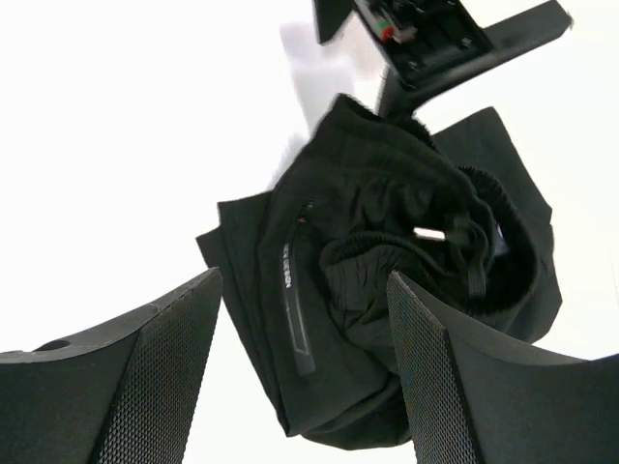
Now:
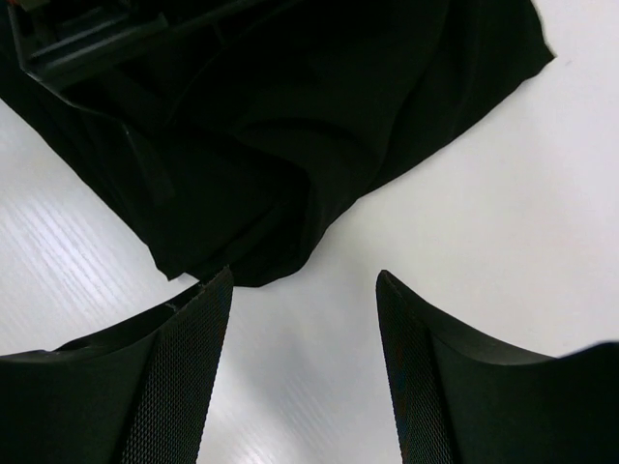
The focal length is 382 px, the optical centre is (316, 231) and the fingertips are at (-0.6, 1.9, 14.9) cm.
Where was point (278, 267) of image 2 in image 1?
[374, 436]
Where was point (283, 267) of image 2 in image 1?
[379, 438]
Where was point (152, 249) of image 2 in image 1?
[278, 410]
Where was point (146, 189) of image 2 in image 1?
[295, 363]
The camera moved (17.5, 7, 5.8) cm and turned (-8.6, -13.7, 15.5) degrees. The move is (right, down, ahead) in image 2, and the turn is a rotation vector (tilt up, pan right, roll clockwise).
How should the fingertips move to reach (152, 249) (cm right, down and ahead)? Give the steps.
In image 1: (278, 410)
Lens distortion: small
With the camera's turn undone = (278, 410) rotated by (8.6, 13.7, -15.5) degrees = (409, 339)
Parallax in x = 409 - 152 = 257 px
Pixels from centre = 409 - 316 = 93 px
Depth = (focal length × move right - pixels from centre × move ahead) / parallax = (382 × 17.5 - 93 × 5.8) / 257 = (6685 - 539.4) / 257 = 6145.6 / 257 = 23.9 cm
Right of the camera = (x - centre x) × depth / focal length = (152 - 316) × 23.9 / 382 = -10.3 cm
Down from the camera = (y - centre y) × depth / focal length = (249 - 231) × 23.9 / 382 = 1.1 cm
From the fingertips = (right, down, depth) - fingertips = (-10.3, 1.1, 23.9) - (-0.6, 1.9, 14.9) = (-9.7, -0.8, 9.0) cm
Would the fingertips close on that exact spot? no
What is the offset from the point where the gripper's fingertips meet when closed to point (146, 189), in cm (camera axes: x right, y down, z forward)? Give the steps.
In image 1: (295, 363)
Lens distortion: small
With the camera's turn undone = (295, 363) rotated by (8.6, 13.7, -15.5) degrees = (413, 293)
Parallax in x = 413 - 146 = 267 px
Pixels from centre = 413 - 316 = 97 px
Depth = (focal length × move right - pixels from centre × move ahead) / parallax = (382 × 17.5 - 97 × 5.8) / 267 = (6685 - 562.6) / 267 = 6122.4 / 267 = 22.9 cm
Right of the camera = (x - centre x) × depth / focal length = (146 - 316) × 22.9 / 382 = -10.2 cm
Down from the camera = (y - centre y) × depth / focal length = (189 - 231) × 22.9 / 382 = -2.5 cm
From the fingertips = (right, down, depth) - fingertips = (-10.2, -2.5, 22.9) - (-0.6, 1.9, 14.9) = (-9.6, -4.4, 8.0) cm
Would the fingertips close on that exact spot? no
